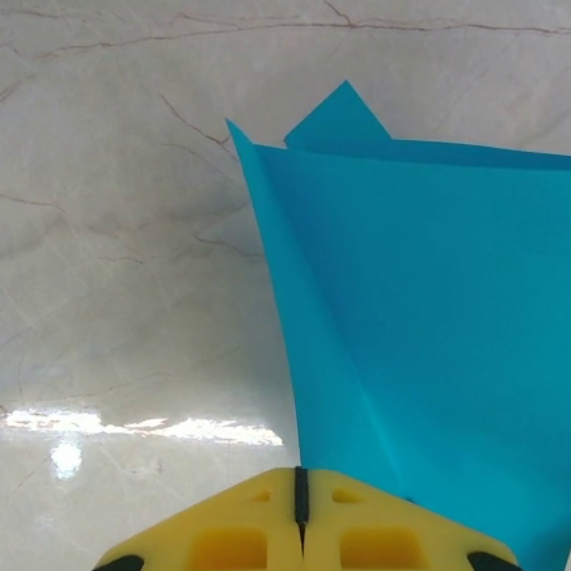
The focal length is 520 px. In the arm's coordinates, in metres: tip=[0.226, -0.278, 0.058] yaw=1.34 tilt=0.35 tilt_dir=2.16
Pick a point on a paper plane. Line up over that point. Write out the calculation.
Paper plane: at (464, 329)
Going straight down, the gripper lands at: (263, 409)
Gap right in the image ≈ 0.054 m
Gap up in the image ≈ 0.019 m
Image right, in the arm's axes = (cos(yaw), sin(yaw)) = (cos(1.34), sin(1.34)) = (0.229, 0.973)
Image up, in the arm's axes = (-sin(yaw), cos(yaw)) = (-0.973, 0.229)
Move = gap right × image right + gap up × image up = 0.054 × (0.229, 0.973) + 0.019 × (-0.973, 0.229) = (-0.006, 0.057) m
New position = tip + move = (0.226, -0.278) + (-0.006, 0.057) = (0.220, -0.221) m
Distance to move = √((-0.006)² + 0.057²) = 0.057 m
Lined up before moving (within 0.02 m)? 0.057 ≥ 0.02, so no
